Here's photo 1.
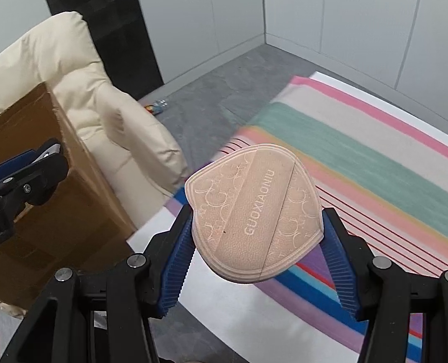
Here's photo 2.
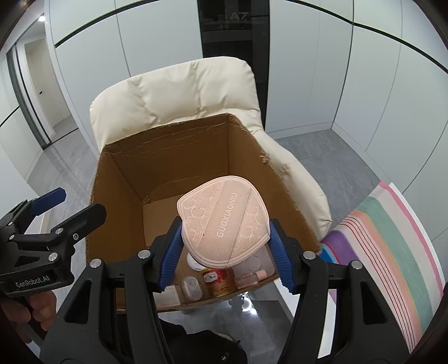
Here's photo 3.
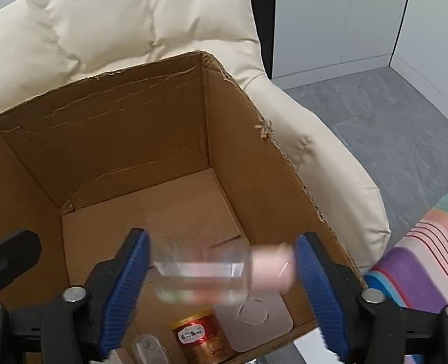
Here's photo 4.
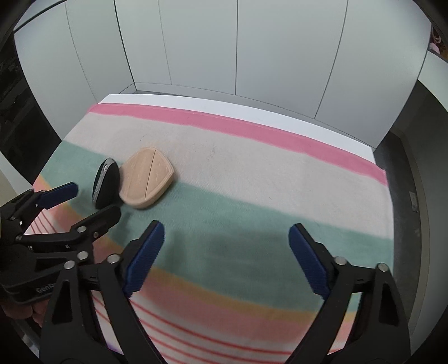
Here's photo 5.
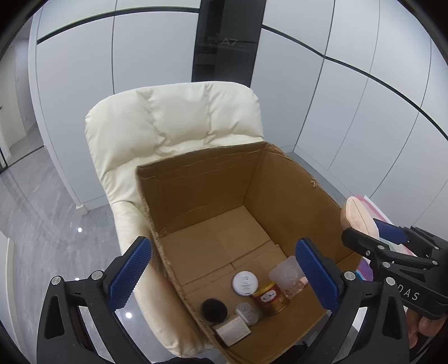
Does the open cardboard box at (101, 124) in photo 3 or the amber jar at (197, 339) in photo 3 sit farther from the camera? The open cardboard box.
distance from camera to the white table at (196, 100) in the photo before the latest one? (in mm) Approximately 248 millimeters.
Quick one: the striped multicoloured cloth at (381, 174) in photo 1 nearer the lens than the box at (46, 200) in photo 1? No.
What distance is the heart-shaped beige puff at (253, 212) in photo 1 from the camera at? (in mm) Approximately 107 millimeters.
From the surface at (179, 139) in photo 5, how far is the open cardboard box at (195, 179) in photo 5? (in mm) Approximately 172 millimeters.
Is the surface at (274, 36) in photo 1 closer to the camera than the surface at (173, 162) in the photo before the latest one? No.
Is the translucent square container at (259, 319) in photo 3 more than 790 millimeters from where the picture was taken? No.
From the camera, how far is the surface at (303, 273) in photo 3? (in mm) Approximately 109 millimeters.
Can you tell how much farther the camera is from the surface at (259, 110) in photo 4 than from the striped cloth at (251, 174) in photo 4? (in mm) Approximately 59 millimeters.
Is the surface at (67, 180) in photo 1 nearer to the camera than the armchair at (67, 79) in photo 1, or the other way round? The surface at (67, 180) in photo 1.
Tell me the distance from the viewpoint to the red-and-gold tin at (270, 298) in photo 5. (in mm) Approximately 276 millimeters.
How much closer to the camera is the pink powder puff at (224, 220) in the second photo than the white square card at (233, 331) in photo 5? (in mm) 118 millimeters.
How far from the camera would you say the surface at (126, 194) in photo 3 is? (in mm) Approximately 460 millimeters.
